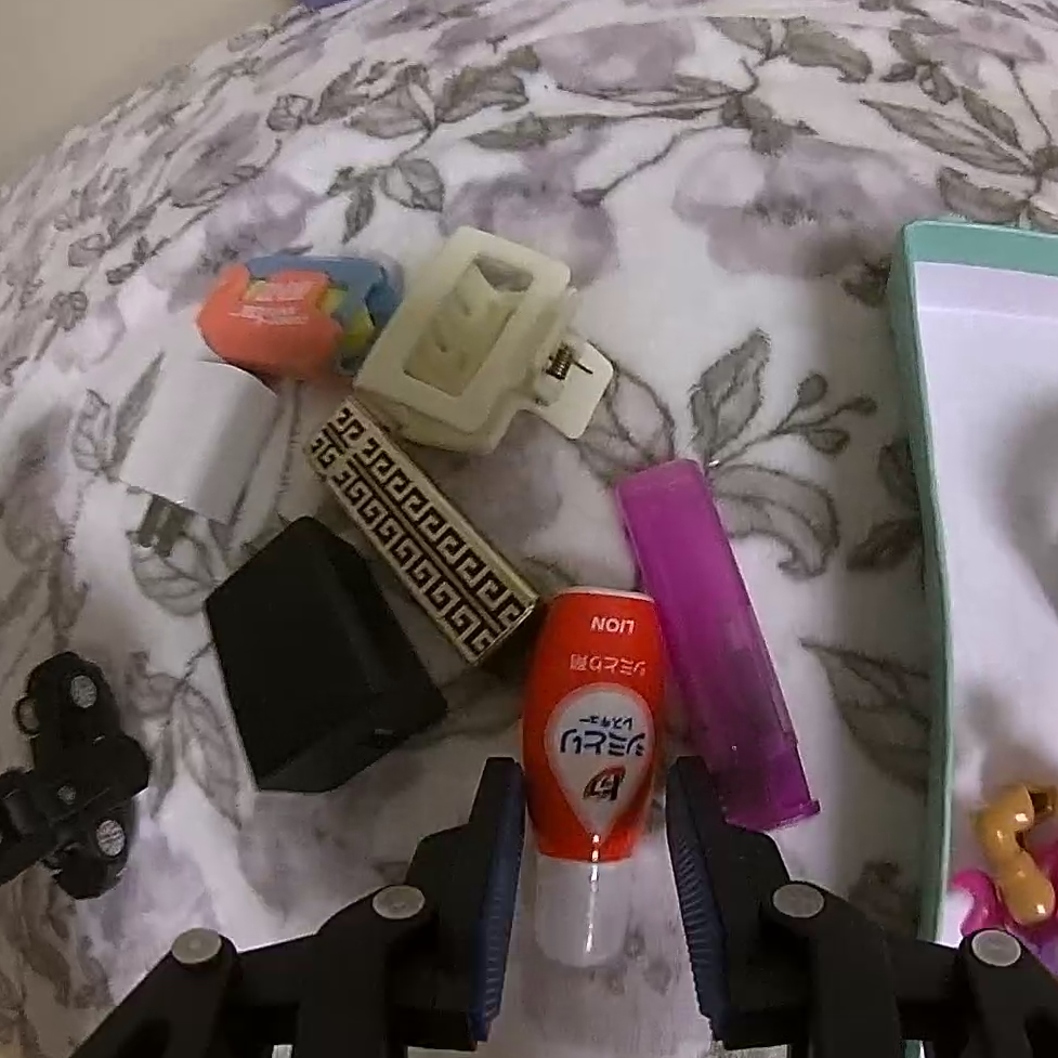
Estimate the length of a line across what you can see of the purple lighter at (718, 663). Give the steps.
Real span ≈ 8.0 cm
Edges: (653, 468), (774, 827)
Span in the image = √((774 - 653)² + (827 - 468)²) = 379 px
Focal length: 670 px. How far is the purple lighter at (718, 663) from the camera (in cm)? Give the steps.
Distance = focal length × real span / span in the image = 670 × 8.0 / 379 = 14.1 cm
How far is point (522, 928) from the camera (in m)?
0.135
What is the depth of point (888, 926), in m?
0.119
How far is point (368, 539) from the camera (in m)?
0.164
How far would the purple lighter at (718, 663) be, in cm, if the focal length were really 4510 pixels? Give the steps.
Distance = focal length × real span / span in the image = 4510 × 8.0 / 379 = 95.2 cm
